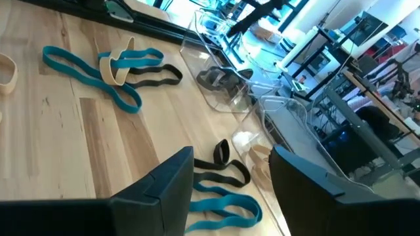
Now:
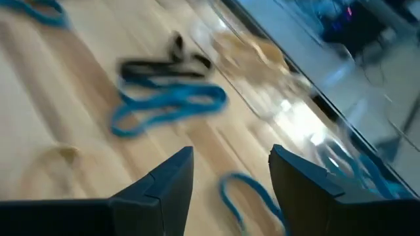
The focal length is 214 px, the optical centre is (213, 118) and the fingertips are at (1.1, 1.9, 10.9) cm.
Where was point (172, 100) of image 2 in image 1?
[214, 207]
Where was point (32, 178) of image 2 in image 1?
out of view
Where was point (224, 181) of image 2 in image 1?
out of view
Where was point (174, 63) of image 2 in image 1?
[218, 166]
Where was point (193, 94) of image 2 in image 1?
[231, 205]
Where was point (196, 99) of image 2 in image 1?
[232, 209]
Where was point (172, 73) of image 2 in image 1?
[216, 177]
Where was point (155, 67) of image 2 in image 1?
[204, 169]
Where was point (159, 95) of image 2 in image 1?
[205, 200]
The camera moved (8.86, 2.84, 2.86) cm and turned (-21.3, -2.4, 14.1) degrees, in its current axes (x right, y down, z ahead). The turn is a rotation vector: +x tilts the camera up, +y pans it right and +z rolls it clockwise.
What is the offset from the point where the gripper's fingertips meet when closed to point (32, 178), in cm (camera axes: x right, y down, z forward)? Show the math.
In image 1: out of view, so can't triangulate
Depth: about 20.2 cm
Right of the camera: about -17.4 cm
Down from the camera: about 5.8 cm
From the fingertips = (right, down, depth) - fingertips = (-17.4, 5.8, 20.2) - (1.1, 1.9, 10.9) = (-18.5, 3.9, 9.3) cm
Would the fingertips close on that exact spot? no
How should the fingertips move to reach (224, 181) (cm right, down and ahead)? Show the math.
In image 1: out of view, so can't triangulate
Depth: about 27.3 cm
Right of the camera = (x - centre x) * depth / focal length = (224 - 213) * 27.3 / 214 = 1.4 cm
Down from the camera = (y - centre y) * depth / focal length = (181 - 118) * 27.3 / 214 = 8.0 cm
From the fingertips = (right, down, depth) - fingertips = (1.4, 8.0, 27.3) - (1.1, 1.9, 10.9) = (0.3, 6.1, 16.4) cm
Would the fingertips close on that exact spot? no
